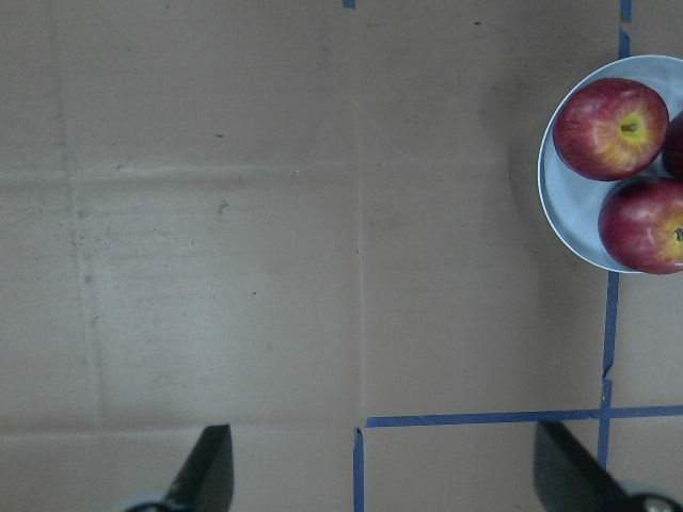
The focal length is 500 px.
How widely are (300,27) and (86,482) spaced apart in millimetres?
469

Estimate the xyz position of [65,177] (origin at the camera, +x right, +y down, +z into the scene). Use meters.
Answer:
(-0.243, -0.070, 0.434)

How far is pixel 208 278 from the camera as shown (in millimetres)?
451

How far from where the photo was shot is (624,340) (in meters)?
0.472

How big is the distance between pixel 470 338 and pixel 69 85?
0.420 meters

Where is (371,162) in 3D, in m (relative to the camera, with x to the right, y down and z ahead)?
(0.026, -0.084, 0.439)

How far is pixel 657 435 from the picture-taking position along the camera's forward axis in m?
0.489

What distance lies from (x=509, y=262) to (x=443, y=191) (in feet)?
0.299

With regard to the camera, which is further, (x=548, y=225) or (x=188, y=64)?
(x=548, y=225)

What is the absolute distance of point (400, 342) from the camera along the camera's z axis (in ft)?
1.529

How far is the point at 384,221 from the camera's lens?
1.468 ft

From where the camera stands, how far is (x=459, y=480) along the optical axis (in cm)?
49.0

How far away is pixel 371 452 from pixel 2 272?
1.250 ft

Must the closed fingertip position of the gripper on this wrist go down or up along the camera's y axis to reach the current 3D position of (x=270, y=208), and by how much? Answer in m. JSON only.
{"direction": "up", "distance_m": 0.102}

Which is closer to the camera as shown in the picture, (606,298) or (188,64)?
(188,64)

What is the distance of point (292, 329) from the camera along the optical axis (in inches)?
18.15

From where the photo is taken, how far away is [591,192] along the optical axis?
44.3 centimetres

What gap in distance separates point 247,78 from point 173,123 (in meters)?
0.075

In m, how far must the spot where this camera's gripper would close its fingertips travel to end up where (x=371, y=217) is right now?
0.302

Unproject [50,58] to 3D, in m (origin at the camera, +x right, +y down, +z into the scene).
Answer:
(-0.248, -0.169, 0.418)

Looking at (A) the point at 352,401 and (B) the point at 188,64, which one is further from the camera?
(A) the point at 352,401

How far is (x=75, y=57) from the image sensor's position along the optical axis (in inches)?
16.46

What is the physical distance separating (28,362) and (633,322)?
0.569 meters

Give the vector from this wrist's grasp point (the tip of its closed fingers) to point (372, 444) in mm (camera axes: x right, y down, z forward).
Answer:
(17, 124, 321)

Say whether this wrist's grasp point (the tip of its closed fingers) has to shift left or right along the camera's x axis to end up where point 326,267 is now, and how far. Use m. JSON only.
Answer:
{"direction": "left", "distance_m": 0.028}
